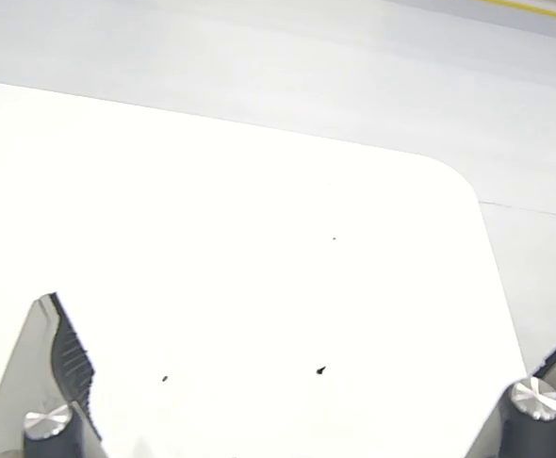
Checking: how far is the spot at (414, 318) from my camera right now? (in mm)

307 mm.

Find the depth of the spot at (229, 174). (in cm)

38.6 cm.

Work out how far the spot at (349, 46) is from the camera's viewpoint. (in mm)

1957 mm.

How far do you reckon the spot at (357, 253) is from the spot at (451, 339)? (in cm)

9.3 cm.

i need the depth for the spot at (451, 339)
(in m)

0.297 m.

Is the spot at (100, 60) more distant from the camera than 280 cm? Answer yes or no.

No.

